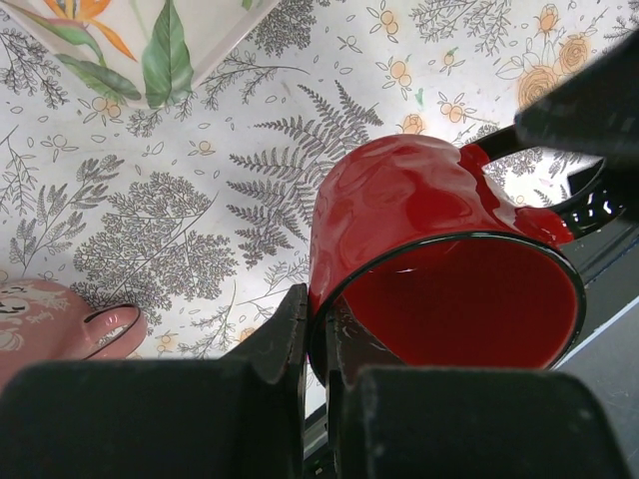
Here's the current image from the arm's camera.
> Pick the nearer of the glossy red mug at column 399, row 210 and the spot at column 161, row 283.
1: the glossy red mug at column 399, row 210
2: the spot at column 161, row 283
1
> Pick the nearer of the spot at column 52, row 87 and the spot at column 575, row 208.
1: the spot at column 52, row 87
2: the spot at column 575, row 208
2
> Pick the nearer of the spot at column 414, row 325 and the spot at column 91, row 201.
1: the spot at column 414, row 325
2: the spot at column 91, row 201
1
